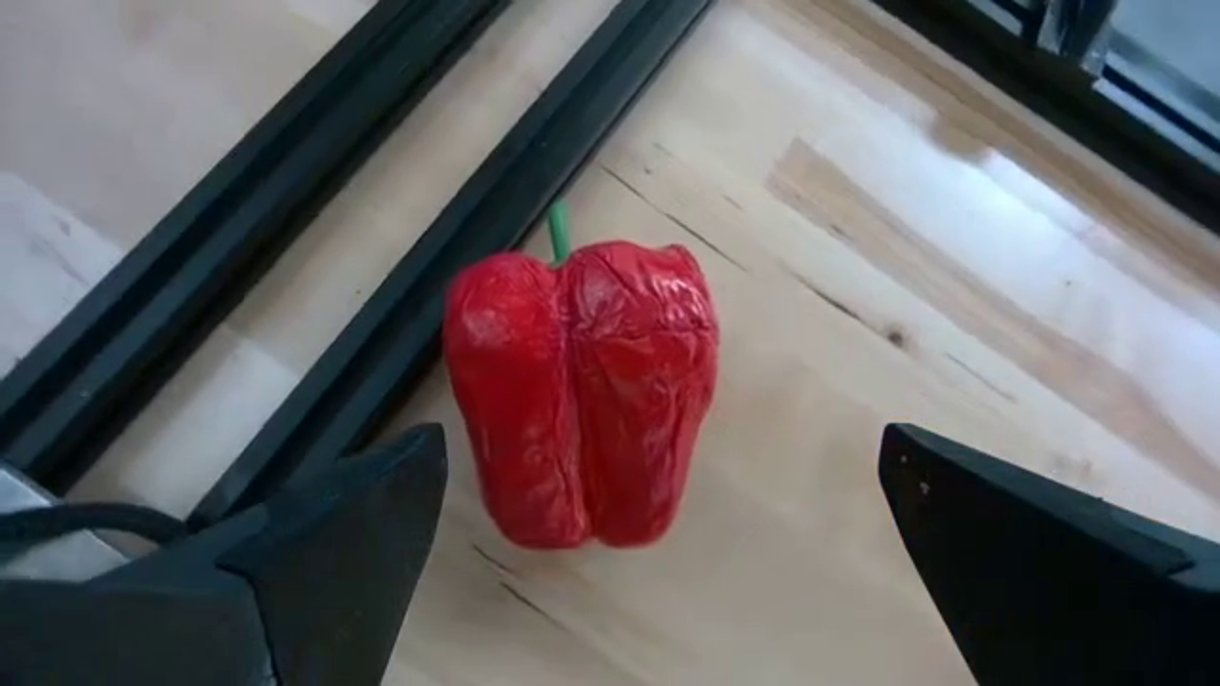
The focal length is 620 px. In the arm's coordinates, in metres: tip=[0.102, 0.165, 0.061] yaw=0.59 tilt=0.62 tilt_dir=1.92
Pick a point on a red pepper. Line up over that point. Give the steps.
Red pepper: at (582, 389)
Going straight down, the gripper lands at: (638, 467)
Gap right in the image ≈ -0.014 m
Gap up in the image ≈ 0.017 m
Image right, in the arm's axes = (cos(yaw), sin(yaw)) = (cos(0.59), sin(0.59)) = (0.831, 0.556)
Image up, in the arm's axes = (-sin(yaw), cos(yaw)) = (-0.556, 0.831)
Move = gap right * image right + gap up * image up = -0.014 * (0.831, 0.556) + 0.017 * (-0.556, 0.831) = (-0.021, 0.006) m
Goal = tip + move = (0.102, 0.165) + (-0.021, 0.006) = (0.081, 0.171) m
Length of the move = sqrt((-0.021)^2 + 0.006^2) = 0.022 m
Lined up already (within 0.02 m)? 0.022 >= 0.02, so no
